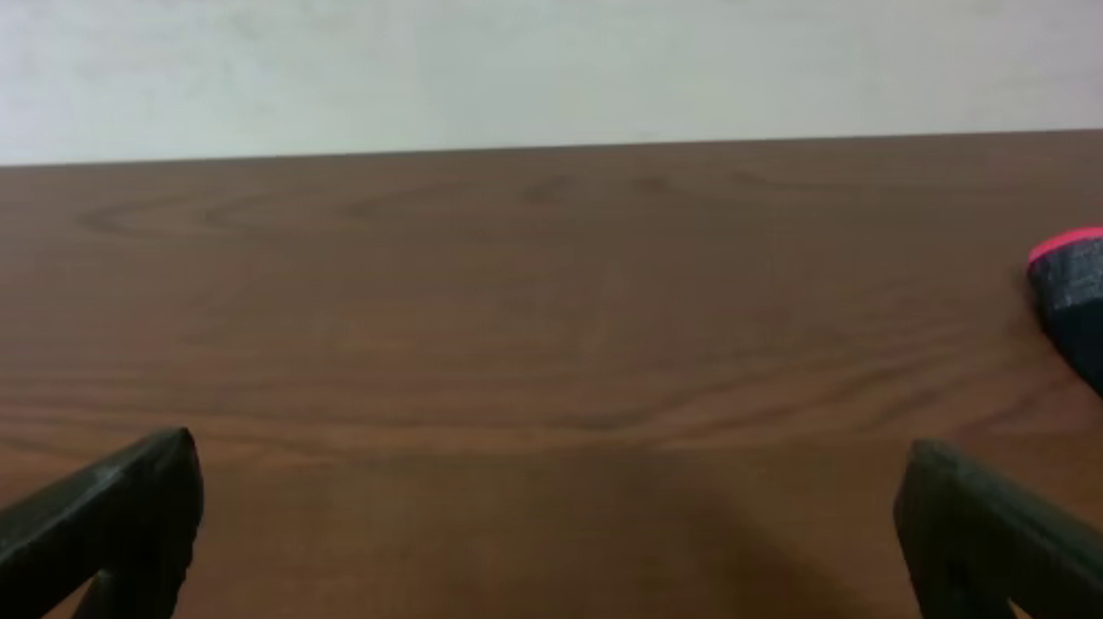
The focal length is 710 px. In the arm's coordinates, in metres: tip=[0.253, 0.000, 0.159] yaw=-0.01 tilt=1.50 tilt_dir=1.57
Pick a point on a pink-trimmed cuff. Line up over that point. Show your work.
Pink-trimmed cuff: pixel (1093, 254)
Where the gripper would land: below the image
Offset right in the image: about 0.273 m
Offset up in the image: about 0.253 m
Image right, in the arm's axes = (cos(yaw), sin(yaw)) = (cos(-0.01), sin(-0.01)) = (1.000, -0.010)
Image up, in the arm's axes = (-sin(yaw), cos(yaw)) = (0.010, 1.000)
Move = offset right * image right + offset up * image up = 0.273 * (1.000, -0.010) + 0.253 * (0.010, 1.000) = (0.276, 0.250) m
Goal = tip + move = (0.253, 0.000) + (0.276, 0.250) = (0.529, 0.250) m
Length of the move = sqrt(0.276^2 + 0.250^2) = 0.372 m
Already lined up (within 0.02 m)? 0.372 >= 0.02, so no
